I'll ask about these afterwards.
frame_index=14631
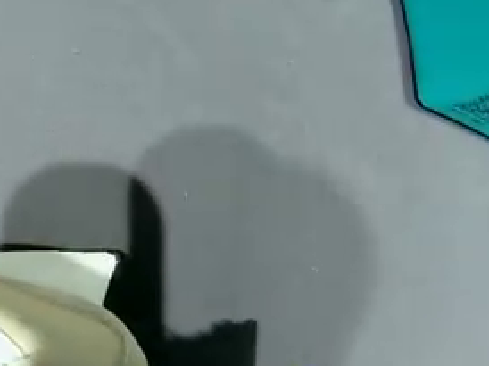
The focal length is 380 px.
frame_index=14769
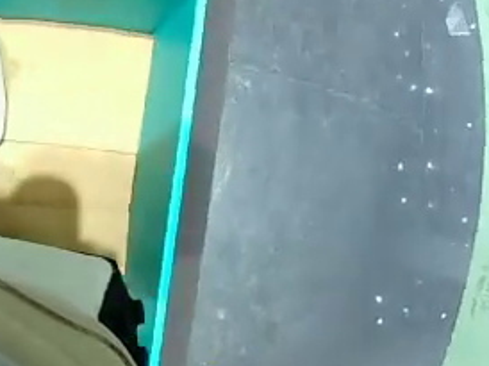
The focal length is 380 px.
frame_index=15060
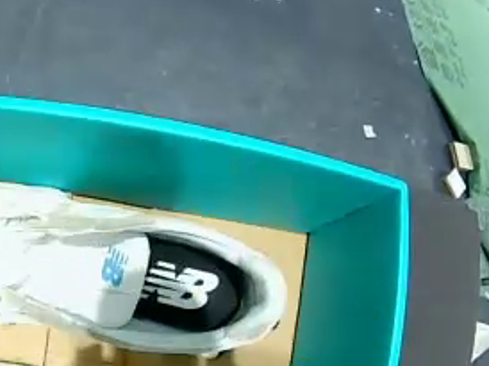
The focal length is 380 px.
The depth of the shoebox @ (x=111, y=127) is 19 cm.
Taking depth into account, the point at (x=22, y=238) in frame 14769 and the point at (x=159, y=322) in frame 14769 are 19 cm apart.
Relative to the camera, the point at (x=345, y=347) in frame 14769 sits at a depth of 148 cm.
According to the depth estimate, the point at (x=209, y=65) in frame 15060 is 129 cm from the camera.
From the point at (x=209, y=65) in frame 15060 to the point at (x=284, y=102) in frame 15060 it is 29 cm.
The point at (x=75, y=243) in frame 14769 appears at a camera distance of 37 cm.
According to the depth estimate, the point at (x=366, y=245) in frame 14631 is 19 cm from the camera.
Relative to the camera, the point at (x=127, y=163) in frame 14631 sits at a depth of 16 cm.
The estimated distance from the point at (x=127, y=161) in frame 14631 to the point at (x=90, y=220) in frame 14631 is 3 cm.
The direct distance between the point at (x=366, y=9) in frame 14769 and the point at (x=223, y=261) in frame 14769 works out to 77 cm.
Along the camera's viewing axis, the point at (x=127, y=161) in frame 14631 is 16 cm out.
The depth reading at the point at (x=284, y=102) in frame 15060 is 134 cm.
